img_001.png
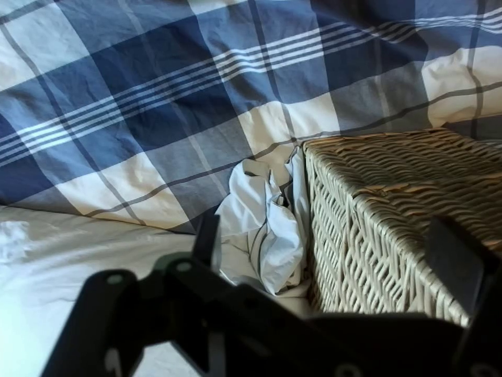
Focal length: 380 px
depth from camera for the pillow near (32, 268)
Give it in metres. 0.601
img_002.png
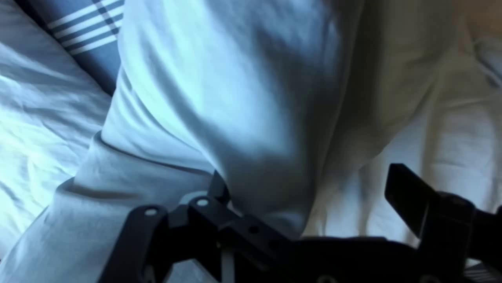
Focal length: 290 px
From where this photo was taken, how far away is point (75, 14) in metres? 0.302
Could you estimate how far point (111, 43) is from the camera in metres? 0.317
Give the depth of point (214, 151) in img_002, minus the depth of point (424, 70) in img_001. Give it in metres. -0.449
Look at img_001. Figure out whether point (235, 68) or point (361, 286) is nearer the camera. point (361, 286)
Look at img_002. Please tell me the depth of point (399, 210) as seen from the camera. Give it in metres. 0.145
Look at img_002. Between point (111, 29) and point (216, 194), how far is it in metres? 0.267
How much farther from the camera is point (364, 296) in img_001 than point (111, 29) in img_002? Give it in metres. 0.150
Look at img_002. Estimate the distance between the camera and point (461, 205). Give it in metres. 0.112
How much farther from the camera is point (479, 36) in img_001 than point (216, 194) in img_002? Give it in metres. 0.436
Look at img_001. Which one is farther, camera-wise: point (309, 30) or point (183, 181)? point (183, 181)
